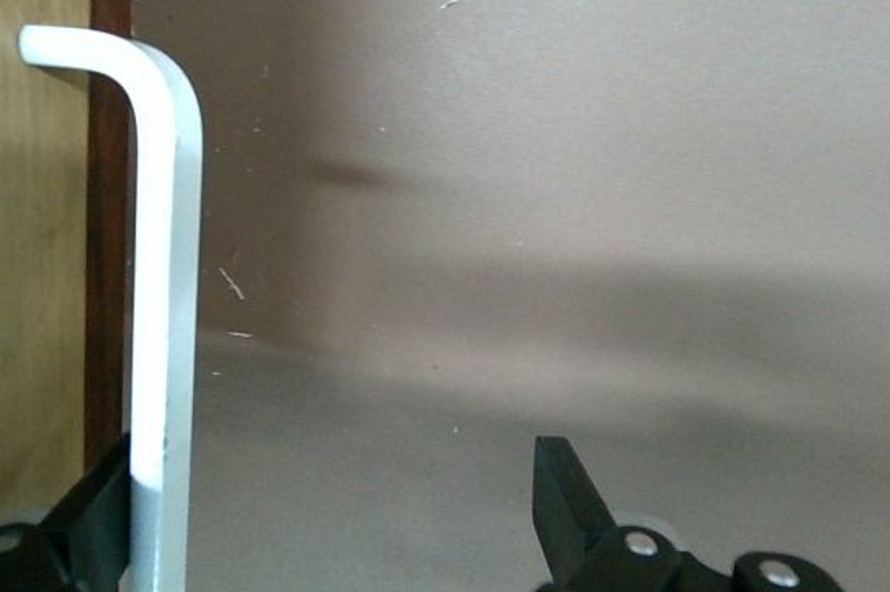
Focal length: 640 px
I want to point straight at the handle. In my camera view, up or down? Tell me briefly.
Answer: Up, in the image.
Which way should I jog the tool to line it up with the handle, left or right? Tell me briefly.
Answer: Left, that's it.
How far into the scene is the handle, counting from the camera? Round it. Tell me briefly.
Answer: 11 cm, roughly.
